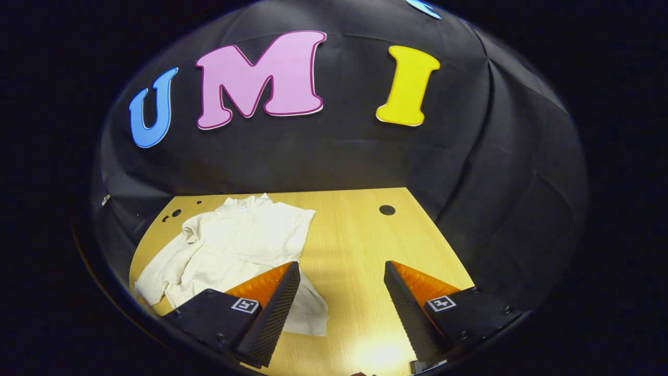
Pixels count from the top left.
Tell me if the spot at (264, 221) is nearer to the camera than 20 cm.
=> No
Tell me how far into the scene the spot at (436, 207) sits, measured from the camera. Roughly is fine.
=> 69 cm
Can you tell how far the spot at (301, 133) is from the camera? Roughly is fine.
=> 46 cm
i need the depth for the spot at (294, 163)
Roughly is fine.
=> 54 cm
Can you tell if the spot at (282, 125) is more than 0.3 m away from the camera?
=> Yes
